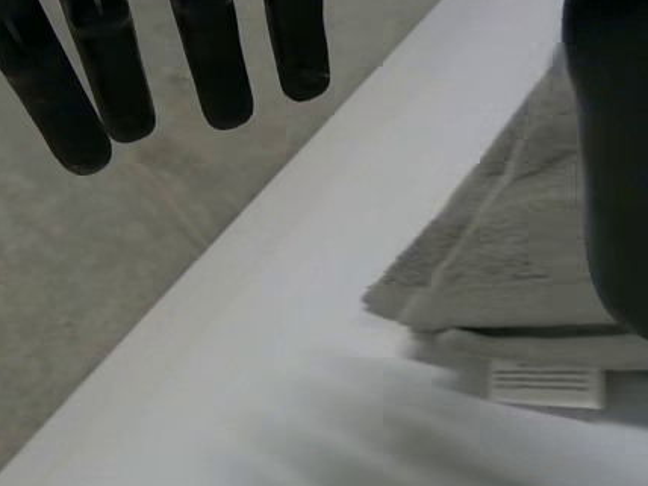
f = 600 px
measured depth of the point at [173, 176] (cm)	61.8
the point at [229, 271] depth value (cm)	54.4
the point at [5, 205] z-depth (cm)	52.9
